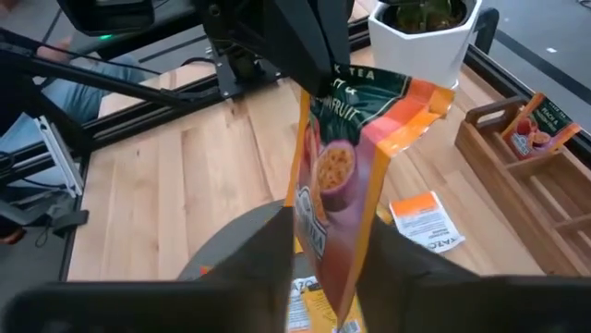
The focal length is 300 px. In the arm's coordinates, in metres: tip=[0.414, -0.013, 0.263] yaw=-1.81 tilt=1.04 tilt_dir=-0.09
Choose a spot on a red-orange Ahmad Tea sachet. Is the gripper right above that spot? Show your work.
Red-orange Ahmad Tea sachet: at (380, 107)
Going straight down, the gripper lands at: (321, 219)
Gap right in the picture ≈ 0.023 m
Gap up in the picture ≈ 0.006 m
Picture right, in the arm's axes = (cos(yaw), sin(yaw)) = (cos(-1.81), sin(-1.81)) = (-0.237, -0.972)
Picture up, in the arm's axes = (-sin(yaw), cos(yaw)) = (0.972, -0.237)
Move = gap right × picture right + gap up × picture up = 0.023 × (-0.237, -0.972) + 0.006 × (0.972, -0.237) = (0.000, -0.024) m
New position = tip + move = (0.414, -0.013) + (0.000, -0.024) = (0.414, -0.037) m
Distance to move = √(0.000² + (-0.024)²) = 0.024 m
Lined up (within 0.02 m)? 0.024 ≥ 0.02, so no
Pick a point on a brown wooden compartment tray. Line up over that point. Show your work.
Brown wooden compartment tray: at (538, 186)
Going straight down, the gripper lands at: (321, 219)
Gap right in the picture ≈ 0.230 m
Gap up in the picture ≈ 0.153 m
Picture right, in the arm's axes = (cos(yaw), sin(yaw)) = (cos(-1.81), sin(-1.81)) = (-0.237, -0.972)
Picture up, in the arm's axes = (-sin(yaw), cos(yaw)) = (0.972, -0.237)
Move = gap right × picture right + gap up × picture up = 0.230 × (-0.237, -0.972) + 0.153 × (0.972, -0.237) = (0.094, -0.260) m
New position = tip + move = (0.414, -0.013) + (0.094, -0.260) = (0.508, -0.273) m
Distance to move = √(0.094² + (-0.260)²) = 0.276 m
Lined up already (within 0.02 m)? 0.276 ≥ 0.02, so no
